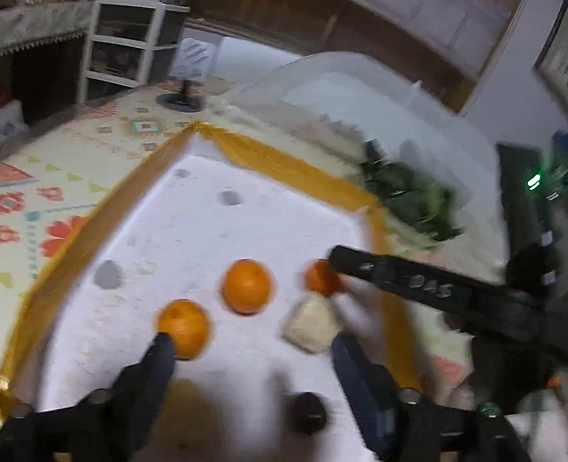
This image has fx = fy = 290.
Of the dark plum at (308, 411) and the point at (326, 327), the more distant from the viewpoint is the point at (326, 327).
Of the point at (207, 208) and the point at (395, 423), the more distant from the viewpoint is the point at (207, 208).
Of the point at (414, 243) and the point at (118, 39), the more distant from the viewpoint is the point at (118, 39).
Of the point at (41, 117) and the point at (71, 290), the more distant from the viewpoint is the point at (41, 117).
The dark plum at (308, 411) and the point at (118, 39) sit about 152 cm from each other.
The real-world distance between the point at (41, 117) and the point at (207, 208) is approximately 168 cm.
Going straight from the point at (71, 290) to the point at (414, 243) covers 41 cm.
